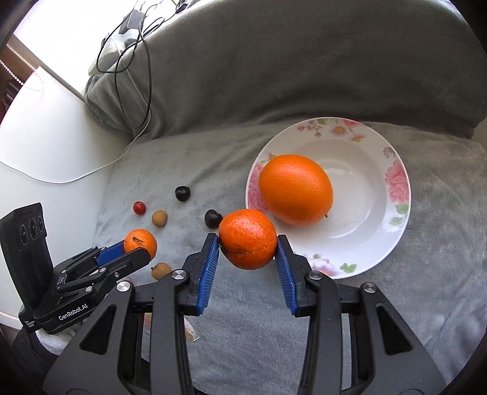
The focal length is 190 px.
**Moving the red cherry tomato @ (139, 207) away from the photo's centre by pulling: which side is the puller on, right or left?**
Left

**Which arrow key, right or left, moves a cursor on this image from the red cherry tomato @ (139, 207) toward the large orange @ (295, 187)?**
Right

